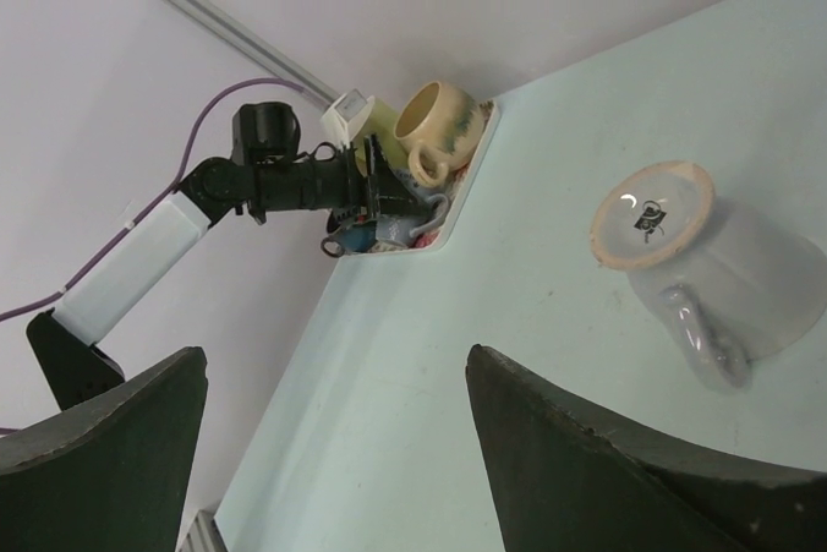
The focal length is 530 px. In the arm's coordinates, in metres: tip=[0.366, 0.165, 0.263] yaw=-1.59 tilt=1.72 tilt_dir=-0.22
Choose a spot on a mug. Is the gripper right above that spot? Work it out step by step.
Mug: at (732, 278)
Spot straight below the gripper: below the image
Gap right in the image ≈ 0.082 m
Gap up in the image ≈ 0.106 m
Image right, in the arm's axes = (cos(yaw), sin(yaw)) = (cos(-1.59), sin(-1.59)) = (-0.019, -1.000)
Image up, in the arm's axes = (-sin(yaw), cos(yaw)) = (1.000, -0.019)
Move = gap right × image right + gap up × image up = 0.082 × (-0.019, -1.000) + 0.106 × (1.000, -0.019) = (0.104, -0.084) m
Goal = tip + move = (0.366, 0.165) + (0.104, -0.084) = (0.470, 0.081) m
Length of the move = √(0.104² + (-0.084)²) = 0.134 m
Lined up (within 0.02 m)? 0.134 ≥ 0.02, so no
